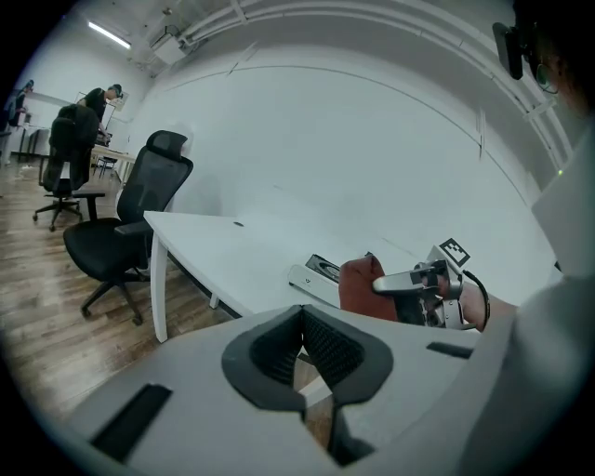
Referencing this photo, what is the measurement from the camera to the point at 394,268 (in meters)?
0.729

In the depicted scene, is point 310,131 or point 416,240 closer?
point 416,240

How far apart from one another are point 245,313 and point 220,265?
17.2 centimetres

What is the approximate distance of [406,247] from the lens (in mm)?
706

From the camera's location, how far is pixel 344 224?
78.4cm

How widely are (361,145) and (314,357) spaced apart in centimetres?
98.2

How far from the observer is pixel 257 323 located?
7.7 cm

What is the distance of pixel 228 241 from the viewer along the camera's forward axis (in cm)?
54.2

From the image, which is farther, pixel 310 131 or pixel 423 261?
pixel 310 131

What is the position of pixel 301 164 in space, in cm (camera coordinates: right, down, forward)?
(1.8, -45.5, 81.6)

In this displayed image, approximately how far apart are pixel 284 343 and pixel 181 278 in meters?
1.490

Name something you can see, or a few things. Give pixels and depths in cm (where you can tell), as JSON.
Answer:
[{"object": "cloth", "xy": [358, 289], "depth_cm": 20.1}, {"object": "counter", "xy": [243, 252], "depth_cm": 51.5}, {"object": "black office chair", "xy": [140, 205]}, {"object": "portable stove", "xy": [321, 272], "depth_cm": 44.3}]

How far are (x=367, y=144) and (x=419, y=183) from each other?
395 millimetres

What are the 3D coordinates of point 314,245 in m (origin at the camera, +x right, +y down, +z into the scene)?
(0.095, 0.052, 0.830)

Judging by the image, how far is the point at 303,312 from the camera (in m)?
0.098

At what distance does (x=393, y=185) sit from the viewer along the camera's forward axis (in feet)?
2.300

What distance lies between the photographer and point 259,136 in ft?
2.848

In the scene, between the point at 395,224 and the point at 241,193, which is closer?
the point at 395,224
